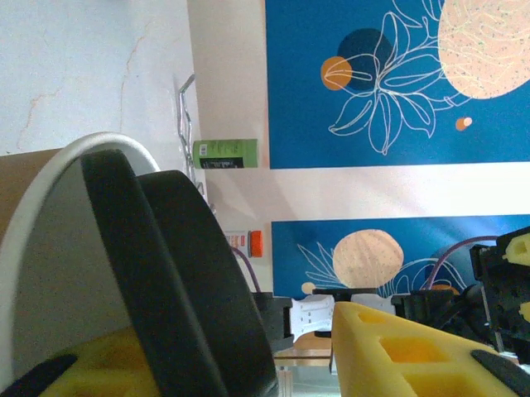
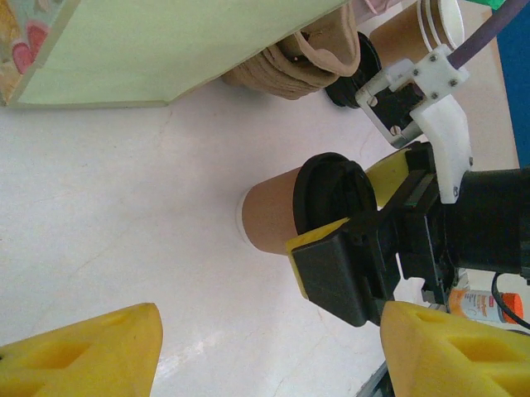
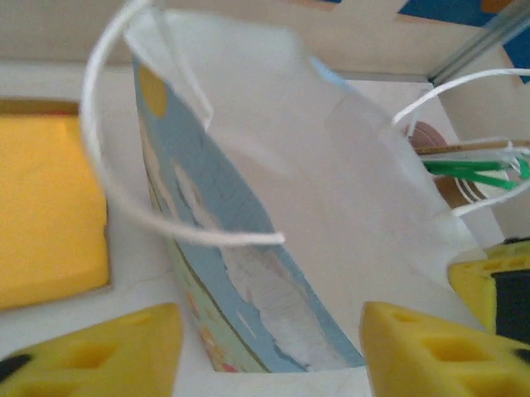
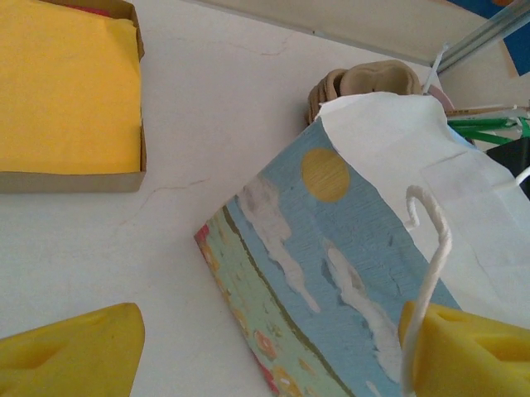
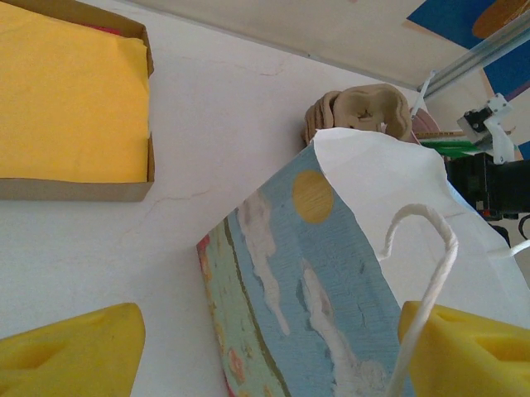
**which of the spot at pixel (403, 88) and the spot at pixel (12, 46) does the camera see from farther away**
The spot at pixel (403, 88).

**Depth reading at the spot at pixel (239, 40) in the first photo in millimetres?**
602 mm.

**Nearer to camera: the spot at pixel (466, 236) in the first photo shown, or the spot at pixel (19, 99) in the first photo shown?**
The spot at pixel (19, 99) in the first photo shown.

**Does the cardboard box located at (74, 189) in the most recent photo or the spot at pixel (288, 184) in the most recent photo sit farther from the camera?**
The cardboard box located at (74, 189) in the most recent photo.

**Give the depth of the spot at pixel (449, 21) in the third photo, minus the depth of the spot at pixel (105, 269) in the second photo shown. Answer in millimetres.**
398 mm.

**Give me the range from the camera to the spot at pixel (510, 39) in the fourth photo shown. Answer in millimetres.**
714 mm.

